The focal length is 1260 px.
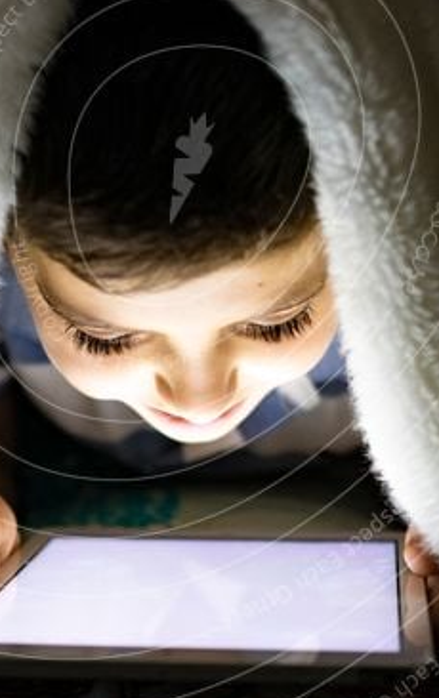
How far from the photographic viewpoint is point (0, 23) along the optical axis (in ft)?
1.60

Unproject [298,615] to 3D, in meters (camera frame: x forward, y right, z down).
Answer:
(0.55, 0.03, 0.11)

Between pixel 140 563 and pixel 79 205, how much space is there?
0.59ft

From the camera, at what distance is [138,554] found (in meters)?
0.59

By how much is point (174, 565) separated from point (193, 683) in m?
0.07

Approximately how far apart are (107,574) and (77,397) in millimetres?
84

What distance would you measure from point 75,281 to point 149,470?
13 centimetres

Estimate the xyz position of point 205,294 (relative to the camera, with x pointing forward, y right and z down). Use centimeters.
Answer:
(52, -1, -2)

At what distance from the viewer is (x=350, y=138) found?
0.48 m

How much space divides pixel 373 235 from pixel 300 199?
0.11 feet

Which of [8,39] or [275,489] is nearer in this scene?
[8,39]

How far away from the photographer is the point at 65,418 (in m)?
0.61

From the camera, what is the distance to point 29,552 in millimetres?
597

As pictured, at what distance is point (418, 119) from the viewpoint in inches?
19.3

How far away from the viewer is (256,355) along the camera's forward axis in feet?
1.83

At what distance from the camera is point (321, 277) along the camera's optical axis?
532mm

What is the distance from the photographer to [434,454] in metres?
0.53

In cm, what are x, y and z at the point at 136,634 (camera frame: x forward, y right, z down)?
(54, -3, 12)

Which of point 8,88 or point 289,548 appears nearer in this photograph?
point 8,88

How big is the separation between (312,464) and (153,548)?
84 mm
